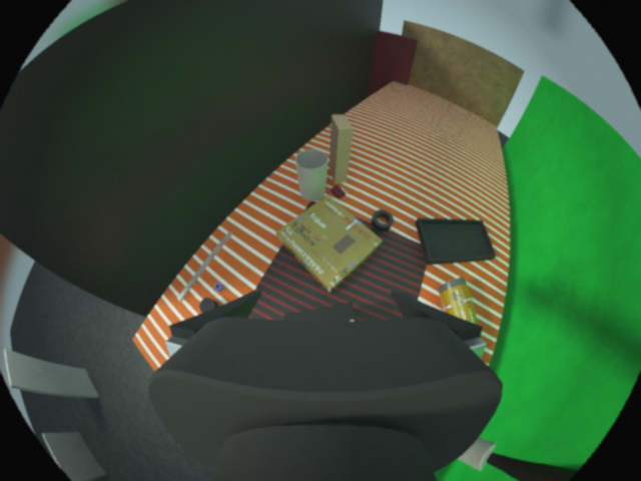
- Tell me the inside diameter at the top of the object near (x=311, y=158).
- 7.0 cm
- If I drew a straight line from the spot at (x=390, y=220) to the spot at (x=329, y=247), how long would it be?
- 16.3 cm
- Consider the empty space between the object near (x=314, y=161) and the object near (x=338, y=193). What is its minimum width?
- 1.3 cm
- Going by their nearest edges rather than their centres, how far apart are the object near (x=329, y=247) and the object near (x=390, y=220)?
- 2.6 cm
